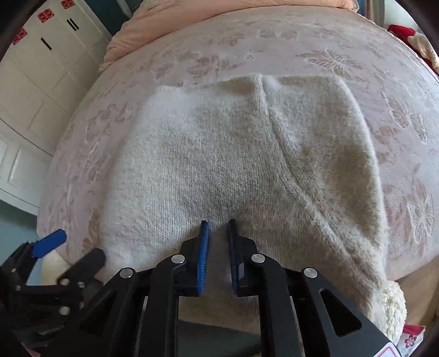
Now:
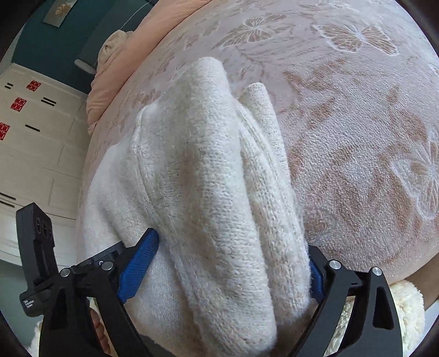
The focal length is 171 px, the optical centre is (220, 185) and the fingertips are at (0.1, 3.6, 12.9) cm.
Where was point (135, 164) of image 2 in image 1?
[268, 125]
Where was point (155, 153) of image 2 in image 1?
[297, 127]
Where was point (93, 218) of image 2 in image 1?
[150, 159]
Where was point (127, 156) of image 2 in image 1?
[250, 113]
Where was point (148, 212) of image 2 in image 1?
[280, 177]
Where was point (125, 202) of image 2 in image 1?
[236, 159]
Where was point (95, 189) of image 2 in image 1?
[158, 126]
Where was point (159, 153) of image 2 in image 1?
[302, 130]
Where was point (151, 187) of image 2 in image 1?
[295, 157]
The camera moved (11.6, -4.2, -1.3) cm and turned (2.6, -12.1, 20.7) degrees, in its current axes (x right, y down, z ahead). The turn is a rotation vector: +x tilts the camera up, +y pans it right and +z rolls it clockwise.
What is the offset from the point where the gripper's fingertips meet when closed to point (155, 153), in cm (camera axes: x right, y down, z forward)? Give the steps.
Match in image 1: (297, 127)
Lens distortion: too large to triangulate
Depth by eye: about 11.6 cm
Right of the camera: about -4.8 cm
Down from the camera: about -2.3 cm
From the fingertips = (right, down, depth) - fingertips = (-4.8, -2.3, 11.6) - (0.1, 3.6, 12.9) = (-4.9, -5.9, -1.3) cm
Between the fingers? no
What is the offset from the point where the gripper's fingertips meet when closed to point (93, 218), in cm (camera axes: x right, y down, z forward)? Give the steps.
Match in image 1: (150, 159)
Lens distortion: too large to triangulate
Depth by eye: about 15.6 cm
Right of the camera: about -14.9 cm
Down from the camera: about 3.9 cm
From the fingertips = (right, down, depth) - fingertips = (-14.9, 3.9, 15.6) - (0.1, 3.6, 12.9) = (-15.0, 0.3, 2.7) cm
Between the fingers? no
